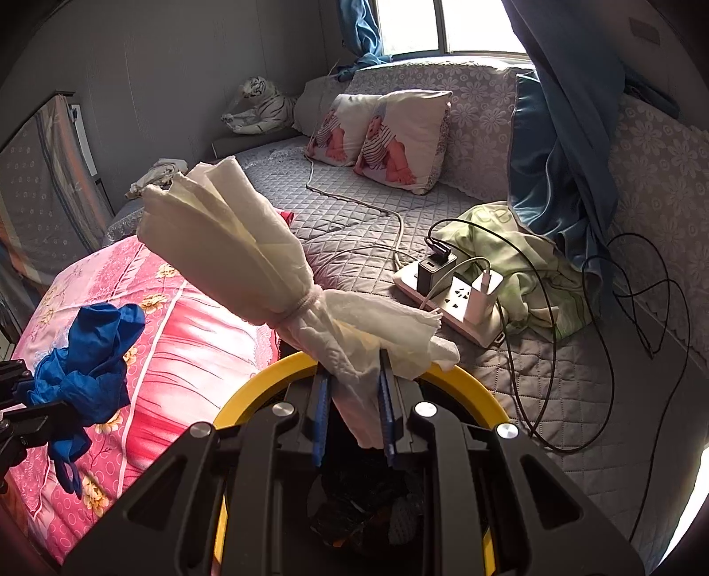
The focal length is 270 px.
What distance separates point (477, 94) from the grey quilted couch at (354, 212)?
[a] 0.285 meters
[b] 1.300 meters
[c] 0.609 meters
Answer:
[c]
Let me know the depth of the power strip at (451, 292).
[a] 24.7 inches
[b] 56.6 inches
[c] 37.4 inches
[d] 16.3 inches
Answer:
[d]
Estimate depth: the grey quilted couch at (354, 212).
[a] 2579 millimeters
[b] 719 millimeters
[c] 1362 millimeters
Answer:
[b]
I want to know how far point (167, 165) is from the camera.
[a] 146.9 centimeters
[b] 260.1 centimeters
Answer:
[a]
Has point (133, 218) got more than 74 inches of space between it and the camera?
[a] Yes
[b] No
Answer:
[b]
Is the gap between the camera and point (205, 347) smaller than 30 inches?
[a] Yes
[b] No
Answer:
[a]
